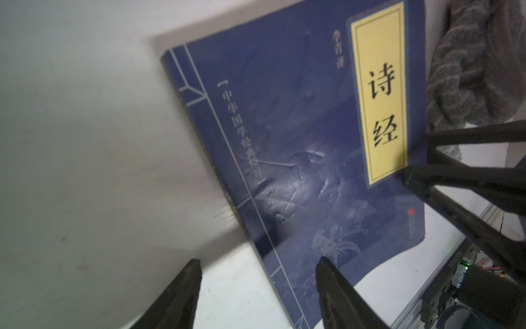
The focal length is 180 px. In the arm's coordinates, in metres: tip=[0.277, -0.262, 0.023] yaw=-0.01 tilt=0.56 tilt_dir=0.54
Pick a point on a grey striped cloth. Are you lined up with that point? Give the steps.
Grey striped cloth: at (469, 71)
Going straight down, the gripper lands at: (247, 248)
Gap right in the picture ≈ 0.214 m
Gap up in the picture ≈ 0.111 m
Picture right, in the arm's axes = (cos(yaw), sin(yaw)) = (cos(-0.01), sin(-0.01)) = (1.000, -0.010)
Picture up, in the arm's axes = (-sin(yaw), cos(yaw)) = (0.010, 1.000)
Move = gap right * picture right + gap up * picture up = 0.214 * (1.000, -0.010) + 0.111 * (0.010, 1.000) = (0.215, 0.109) m
New position = tip + move = (0.277, -0.262) + (0.215, 0.109) = (0.492, -0.153) m
Distance to move = sqrt(0.215^2 + 0.109^2) = 0.241 m
Lined up (within 0.02 m)? 0.241 >= 0.02, so no
